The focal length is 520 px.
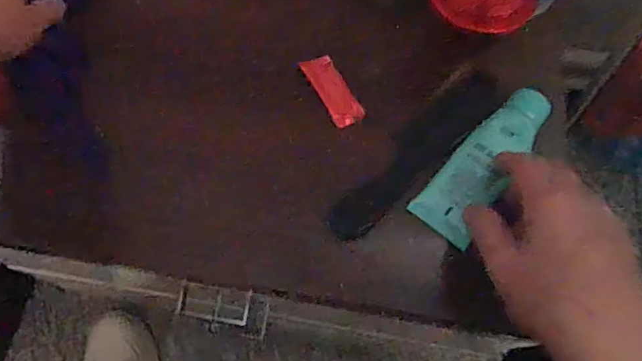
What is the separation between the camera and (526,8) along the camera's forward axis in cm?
35.5

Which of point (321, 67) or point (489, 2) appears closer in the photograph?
point (489, 2)

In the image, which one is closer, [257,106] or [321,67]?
[321,67]

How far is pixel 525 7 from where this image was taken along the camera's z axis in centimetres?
35.3

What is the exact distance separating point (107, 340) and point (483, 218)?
57.6 centimetres

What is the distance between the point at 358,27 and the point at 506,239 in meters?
0.219

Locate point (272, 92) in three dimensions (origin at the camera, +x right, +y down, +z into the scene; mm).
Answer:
(-44, -81, 469)

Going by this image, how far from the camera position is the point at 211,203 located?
0.489 meters

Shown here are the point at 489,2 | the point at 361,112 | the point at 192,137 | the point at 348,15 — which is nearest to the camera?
the point at 489,2

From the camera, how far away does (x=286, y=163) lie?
0.475m

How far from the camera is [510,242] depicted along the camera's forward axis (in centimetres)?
29.5

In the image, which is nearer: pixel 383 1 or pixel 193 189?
pixel 383 1

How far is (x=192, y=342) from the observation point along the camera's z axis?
764mm

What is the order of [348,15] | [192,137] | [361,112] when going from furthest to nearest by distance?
[192,137]
[348,15]
[361,112]

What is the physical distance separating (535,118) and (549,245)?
11.7 cm

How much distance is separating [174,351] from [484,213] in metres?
0.575

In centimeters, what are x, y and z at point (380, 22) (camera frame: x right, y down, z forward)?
(4.9, -13.1, 42.0)

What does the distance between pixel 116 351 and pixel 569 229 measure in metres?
0.614

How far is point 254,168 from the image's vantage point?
0.481 meters

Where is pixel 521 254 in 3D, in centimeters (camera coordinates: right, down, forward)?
(10.5, 3.8, 28.5)

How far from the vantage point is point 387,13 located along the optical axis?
1.365 feet

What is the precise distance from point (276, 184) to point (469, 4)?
23.1 cm

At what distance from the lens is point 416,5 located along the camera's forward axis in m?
0.405
